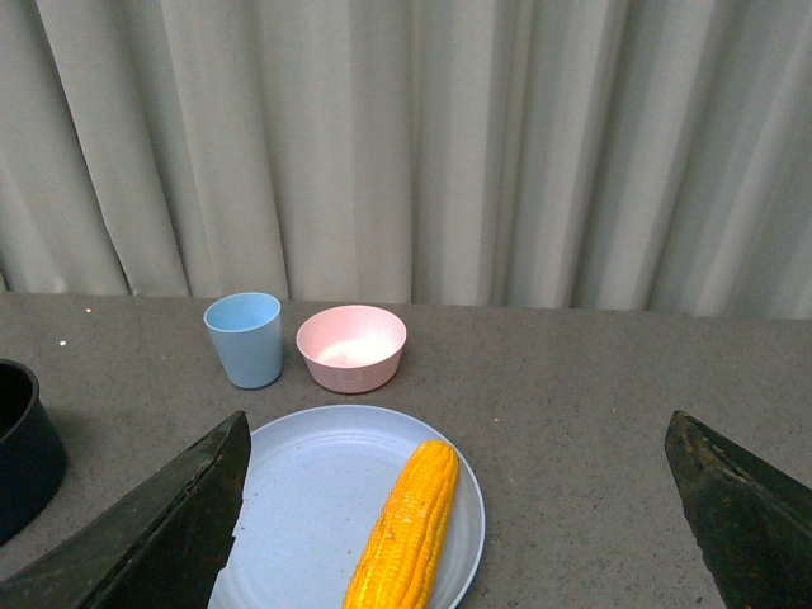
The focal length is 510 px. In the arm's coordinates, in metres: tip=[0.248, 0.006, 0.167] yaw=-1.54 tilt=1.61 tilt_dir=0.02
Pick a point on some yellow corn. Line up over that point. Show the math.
Yellow corn: at (396, 570)
Going straight down, the gripper lands: below the picture
Gap right in the picture ~ -0.019 m
Gap up in the picture ~ 0.126 m
Picture right, in the arm's axes = (cos(yaw), sin(yaw)) = (cos(-1.54), sin(-1.54)) = (0.031, -1.000)
Picture up, in the arm's axes = (-sin(yaw), cos(yaw)) = (1.000, 0.031)
Move = gap right * picture right + gap up * picture up = -0.019 * (0.031, -1.000) + 0.126 * (1.000, 0.031) = (0.125, 0.023) m
Target = tip + move = (0.248, 0.006) + (0.125, 0.023) = (0.373, 0.029) m
Length of the move = sqrt(0.125**2 + 0.023**2) = 0.127 m
Lined up already (within 0.02 m)? 0.127 >= 0.02, so no
